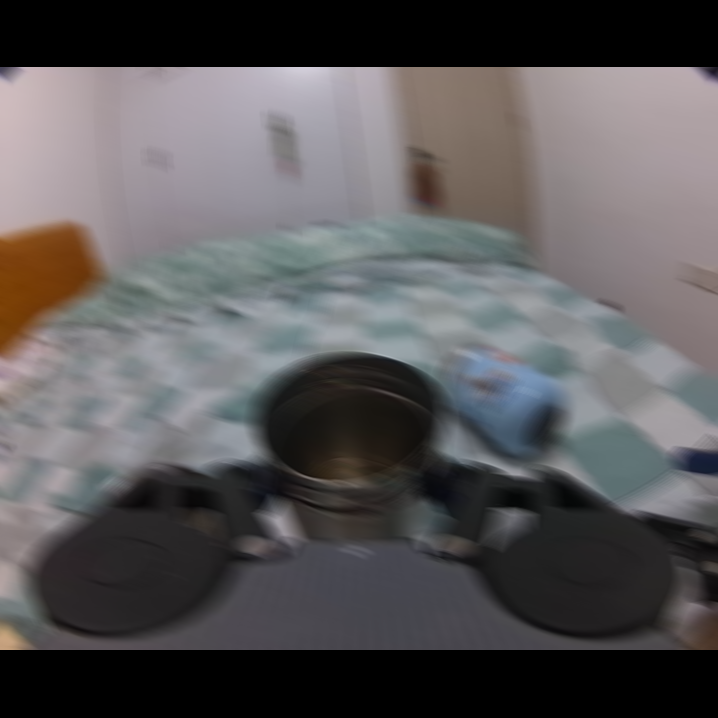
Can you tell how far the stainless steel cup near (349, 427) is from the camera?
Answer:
The camera is 15 centimeters from the stainless steel cup near (349, 427).
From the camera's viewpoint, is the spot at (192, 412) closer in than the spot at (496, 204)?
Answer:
Yes
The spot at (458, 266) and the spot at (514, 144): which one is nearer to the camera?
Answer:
The spot at (458, 266), it seems.
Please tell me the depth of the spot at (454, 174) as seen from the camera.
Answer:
About 183 centimeters.
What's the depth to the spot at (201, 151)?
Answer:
Looks like 165 centimeters.
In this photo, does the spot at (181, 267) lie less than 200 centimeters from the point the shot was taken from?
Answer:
Yes
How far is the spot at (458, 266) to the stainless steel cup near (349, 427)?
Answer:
The distance is about 85 centimeters.
